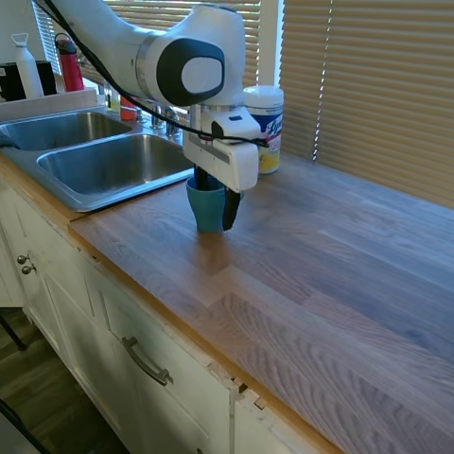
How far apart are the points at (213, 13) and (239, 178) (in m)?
0.224
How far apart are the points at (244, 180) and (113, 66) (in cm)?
24.6
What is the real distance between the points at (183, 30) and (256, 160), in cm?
20.2
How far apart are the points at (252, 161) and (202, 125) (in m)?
0.095
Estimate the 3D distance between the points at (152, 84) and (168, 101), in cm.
2.9
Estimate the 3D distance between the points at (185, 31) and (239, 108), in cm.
14.0
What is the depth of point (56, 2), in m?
0.435
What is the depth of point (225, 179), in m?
0.603
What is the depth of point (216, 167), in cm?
62.1
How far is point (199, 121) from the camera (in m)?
0.580
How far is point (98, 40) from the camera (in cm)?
50.3
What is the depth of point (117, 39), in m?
0.516
